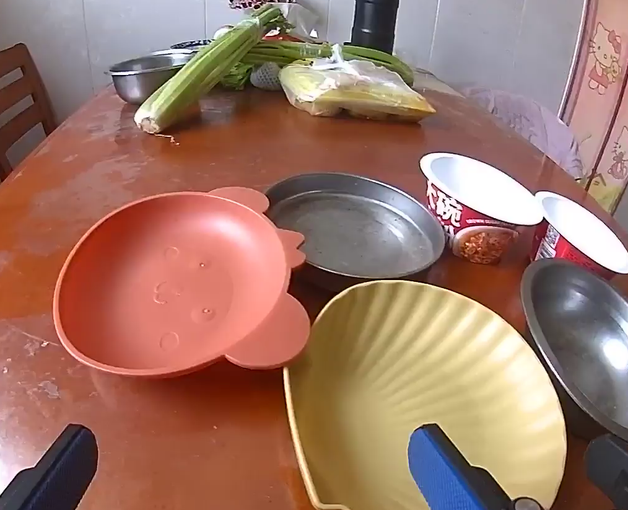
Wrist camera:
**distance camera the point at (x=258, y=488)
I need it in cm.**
around 13.9 cm

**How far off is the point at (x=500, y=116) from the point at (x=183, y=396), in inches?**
around 58.4 in

